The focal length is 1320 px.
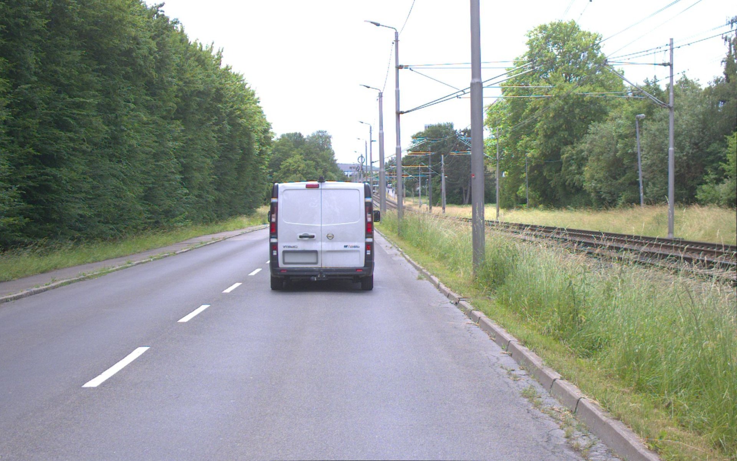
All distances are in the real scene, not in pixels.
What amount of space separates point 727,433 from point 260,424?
3060 millimetres

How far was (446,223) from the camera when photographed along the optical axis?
3579 cm

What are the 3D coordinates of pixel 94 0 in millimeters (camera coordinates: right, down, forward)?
(-8822, -7272, 42672)

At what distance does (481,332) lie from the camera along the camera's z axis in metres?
15.5

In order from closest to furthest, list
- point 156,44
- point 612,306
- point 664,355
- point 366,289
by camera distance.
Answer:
point 664,355 < point 612,306 < point 366,289 < point 156,44

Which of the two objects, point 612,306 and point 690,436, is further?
point 612,306

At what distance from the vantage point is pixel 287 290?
2274 centimetres

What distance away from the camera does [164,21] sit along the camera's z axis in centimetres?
5216

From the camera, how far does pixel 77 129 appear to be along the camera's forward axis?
42.7 m

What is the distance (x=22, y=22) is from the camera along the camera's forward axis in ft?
120

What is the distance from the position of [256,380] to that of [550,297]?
6052mm

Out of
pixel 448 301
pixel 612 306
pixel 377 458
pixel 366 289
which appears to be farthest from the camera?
pixel 366 289

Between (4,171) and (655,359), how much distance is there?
2708 centimetres

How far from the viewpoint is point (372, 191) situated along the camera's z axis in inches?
879

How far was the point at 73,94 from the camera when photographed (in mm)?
43224

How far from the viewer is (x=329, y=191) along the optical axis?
73.1ft

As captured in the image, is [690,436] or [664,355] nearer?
[690,436]

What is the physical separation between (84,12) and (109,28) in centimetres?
460

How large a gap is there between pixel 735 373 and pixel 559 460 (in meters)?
1.35

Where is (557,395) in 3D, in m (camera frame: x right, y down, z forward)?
(1.53, 1.35, 10.52)

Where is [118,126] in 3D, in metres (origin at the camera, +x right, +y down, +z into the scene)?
(-9.13, -3.63, 48.59)

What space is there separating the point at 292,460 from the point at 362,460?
0.41 meters
